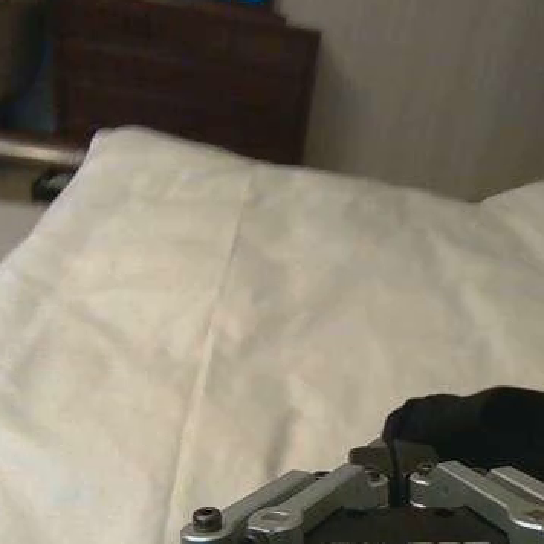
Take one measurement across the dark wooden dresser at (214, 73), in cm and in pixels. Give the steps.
True span ~ 112.5 cm
Edge pixels: (53, 58), (313, 83)
Span in the image = sqrt((313 - 53)**2 + (83 - 58)**2) = 261 px
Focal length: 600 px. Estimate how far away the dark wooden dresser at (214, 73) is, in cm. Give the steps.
Distance = focal length * true span / span in the image = 600 * 112.5 / 261 = 258.6 cm
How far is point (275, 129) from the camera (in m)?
2.827
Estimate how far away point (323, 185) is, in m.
1.414
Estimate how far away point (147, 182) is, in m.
1.220
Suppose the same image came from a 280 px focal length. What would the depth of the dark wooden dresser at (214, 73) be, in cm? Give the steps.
Distance = focal length * true span / span in the image = 280 * 112.5 / 261 = 120.7 cm
